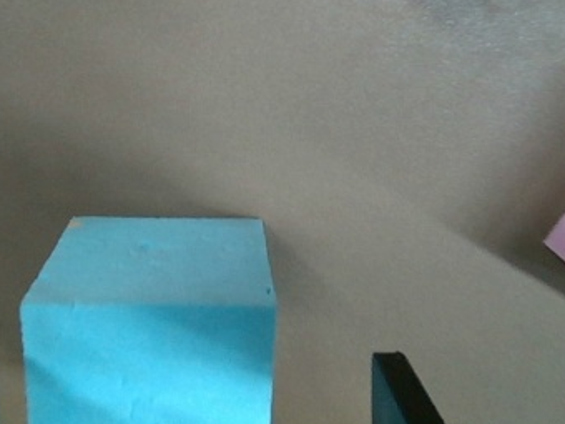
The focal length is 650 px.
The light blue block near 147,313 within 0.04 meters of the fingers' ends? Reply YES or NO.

YES

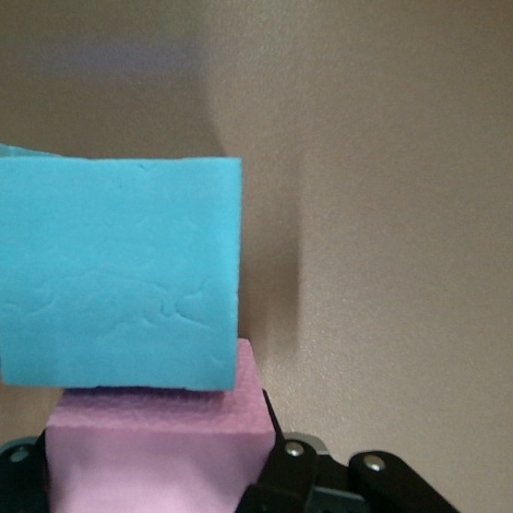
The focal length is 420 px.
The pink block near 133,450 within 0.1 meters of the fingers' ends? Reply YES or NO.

YES

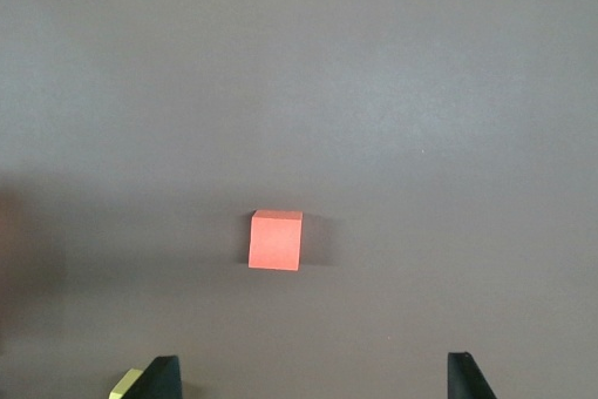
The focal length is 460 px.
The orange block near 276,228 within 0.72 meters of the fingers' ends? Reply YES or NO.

YES

